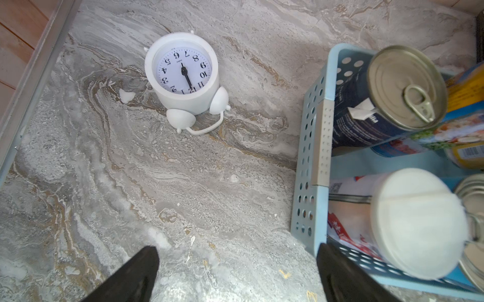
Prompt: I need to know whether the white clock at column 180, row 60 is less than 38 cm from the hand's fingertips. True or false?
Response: True

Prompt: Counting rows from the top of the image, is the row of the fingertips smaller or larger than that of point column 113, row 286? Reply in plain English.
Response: The row number is smaller for the fingertips.

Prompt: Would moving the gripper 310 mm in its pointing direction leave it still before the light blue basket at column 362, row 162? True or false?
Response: False

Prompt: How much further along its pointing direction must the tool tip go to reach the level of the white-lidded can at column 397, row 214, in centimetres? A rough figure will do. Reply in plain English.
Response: For the fingertips to be even with the white-lidded can at column 397, row 214, the arm must advance 2 cm.

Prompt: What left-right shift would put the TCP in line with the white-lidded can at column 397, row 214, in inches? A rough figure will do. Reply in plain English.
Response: The left/right gap between the gripper fingers and the white-lidded can at column 397, row 214 measures 4 in right.

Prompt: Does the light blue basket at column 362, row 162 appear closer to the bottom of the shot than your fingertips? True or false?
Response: False.

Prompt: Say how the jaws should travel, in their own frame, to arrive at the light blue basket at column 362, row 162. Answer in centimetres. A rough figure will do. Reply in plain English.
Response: Using the gripper's own axes, the move from the fingertips to the light blue basket at column 362, row 162 is 18 cm right, 3 cm down and 15 cm forward.

